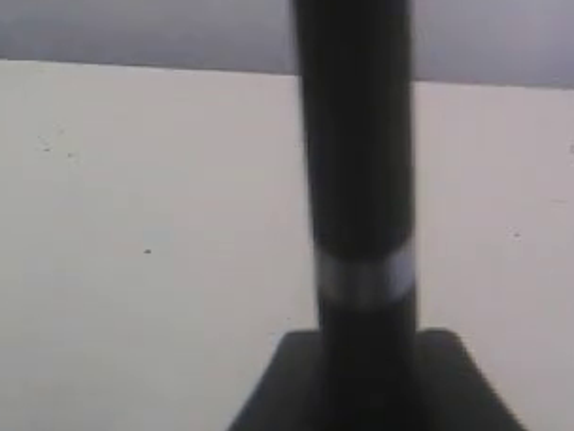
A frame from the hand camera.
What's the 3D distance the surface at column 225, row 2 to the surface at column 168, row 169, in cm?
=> 15.2
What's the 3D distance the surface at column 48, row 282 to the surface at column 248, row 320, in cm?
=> 12.6
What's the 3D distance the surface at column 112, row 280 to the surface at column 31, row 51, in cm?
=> 35.8
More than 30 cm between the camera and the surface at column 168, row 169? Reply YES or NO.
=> YES
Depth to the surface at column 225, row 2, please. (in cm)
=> 62.9
